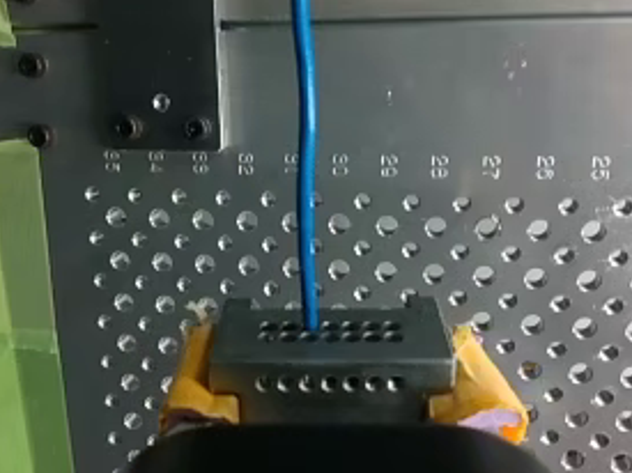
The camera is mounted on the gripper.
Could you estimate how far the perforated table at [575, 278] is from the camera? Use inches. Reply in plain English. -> The perforated table at [575, 278] has a depth from the camera of 10.8 inches.
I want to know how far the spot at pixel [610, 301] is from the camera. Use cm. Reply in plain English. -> The spot at pixel [610, 301] has a depth from the camera of 27.9 centimeters.
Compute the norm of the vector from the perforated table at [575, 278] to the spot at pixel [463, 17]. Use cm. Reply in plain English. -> The estimated distance from the spot at pixel [463, 17] to the perforated table at [575, 278] is 11.1 centimeters.
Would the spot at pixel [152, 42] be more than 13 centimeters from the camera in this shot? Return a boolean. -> True
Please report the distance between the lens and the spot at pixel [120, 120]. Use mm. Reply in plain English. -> In this image, the depth of the spot at pixel [120, 120] is roughly 285 millimeters.
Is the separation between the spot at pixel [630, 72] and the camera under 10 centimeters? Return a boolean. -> False
